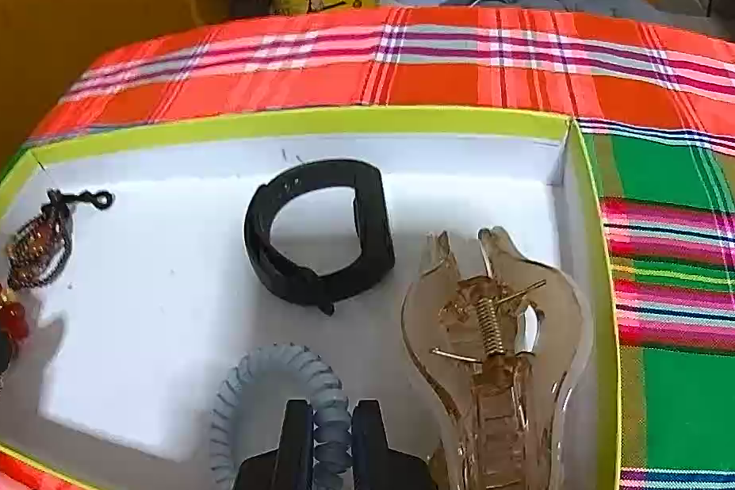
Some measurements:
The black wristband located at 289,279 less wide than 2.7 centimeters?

No.

